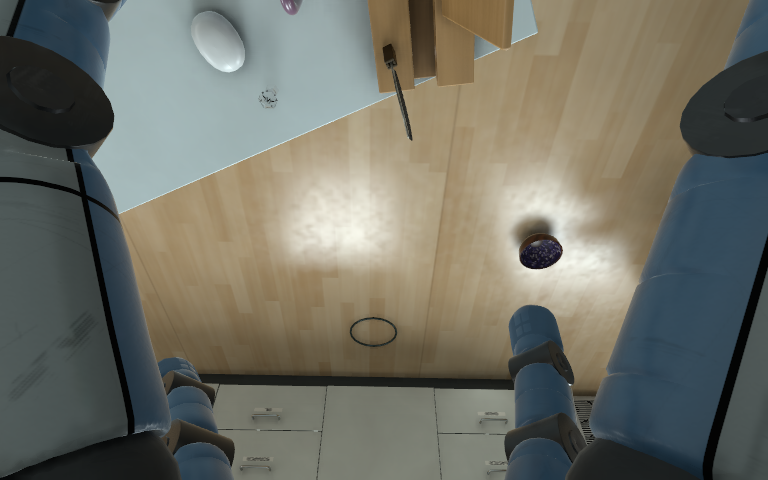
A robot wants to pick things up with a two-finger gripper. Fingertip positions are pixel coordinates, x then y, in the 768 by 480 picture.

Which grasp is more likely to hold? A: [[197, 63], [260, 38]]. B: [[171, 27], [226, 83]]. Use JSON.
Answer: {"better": "A", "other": "slips"}

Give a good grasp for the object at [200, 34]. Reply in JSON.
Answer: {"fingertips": [[196, 51], [247, 26]]}

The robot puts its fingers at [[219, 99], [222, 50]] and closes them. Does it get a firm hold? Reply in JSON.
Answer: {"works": false, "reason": "misses"}

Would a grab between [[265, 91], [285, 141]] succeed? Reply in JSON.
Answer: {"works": false, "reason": "finger_hits_object"}

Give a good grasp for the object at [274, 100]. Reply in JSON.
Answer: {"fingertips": [[254, 83], [288, 100]]}

